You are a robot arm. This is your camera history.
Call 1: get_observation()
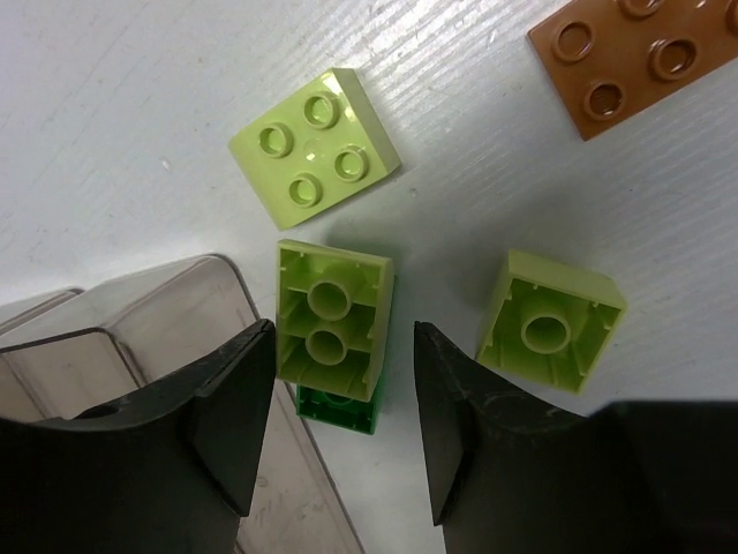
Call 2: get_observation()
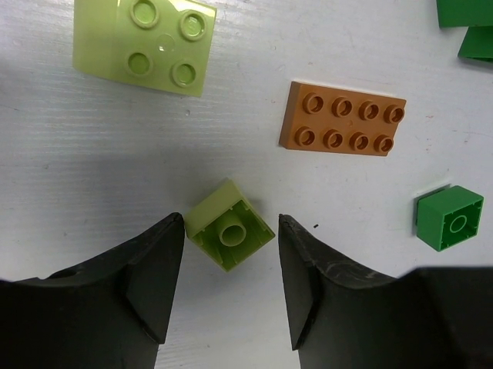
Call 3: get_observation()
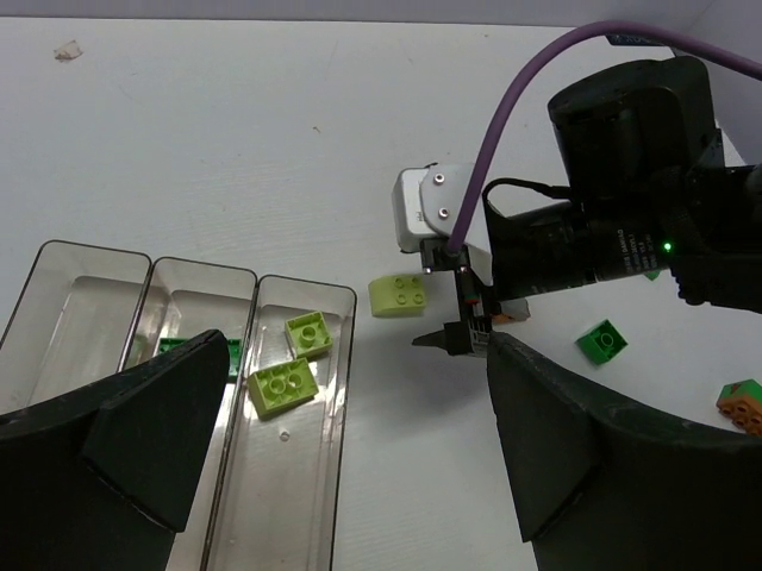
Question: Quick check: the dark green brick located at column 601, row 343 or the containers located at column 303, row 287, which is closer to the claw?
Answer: the containers

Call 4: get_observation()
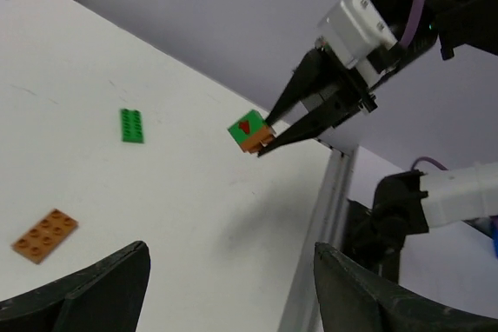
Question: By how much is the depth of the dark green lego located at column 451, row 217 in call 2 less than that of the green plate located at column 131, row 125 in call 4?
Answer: 0.331 metres

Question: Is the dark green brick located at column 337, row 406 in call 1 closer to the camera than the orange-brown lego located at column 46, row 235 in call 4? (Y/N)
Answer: Y

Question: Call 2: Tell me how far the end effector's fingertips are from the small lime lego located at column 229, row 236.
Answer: 0.007 metres

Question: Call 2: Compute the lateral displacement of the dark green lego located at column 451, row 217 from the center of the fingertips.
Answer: 0.140 metres to the right

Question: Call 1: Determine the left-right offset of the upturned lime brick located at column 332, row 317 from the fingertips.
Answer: 0.003 metres to the left

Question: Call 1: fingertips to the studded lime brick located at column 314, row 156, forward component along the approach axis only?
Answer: 0.026 metres

